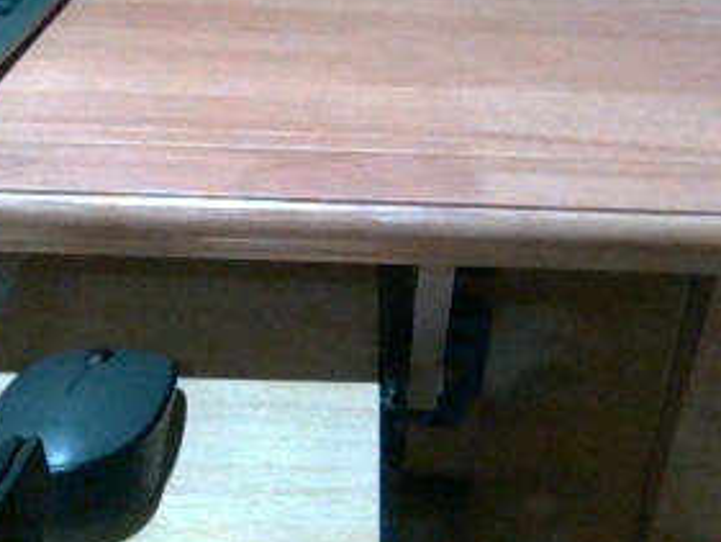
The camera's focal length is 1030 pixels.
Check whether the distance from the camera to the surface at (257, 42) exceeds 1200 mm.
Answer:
No.
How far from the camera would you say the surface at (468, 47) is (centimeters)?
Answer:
Roughly 49.6 cm from the viewpoint.
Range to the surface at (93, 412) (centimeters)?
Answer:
The camera is 33.2 cm from the surface at (93, 412).
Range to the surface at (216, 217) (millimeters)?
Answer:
Looks like 354 mm.
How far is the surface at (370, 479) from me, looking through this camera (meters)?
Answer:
0.349 m.
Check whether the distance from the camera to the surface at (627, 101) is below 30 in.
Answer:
Yes.
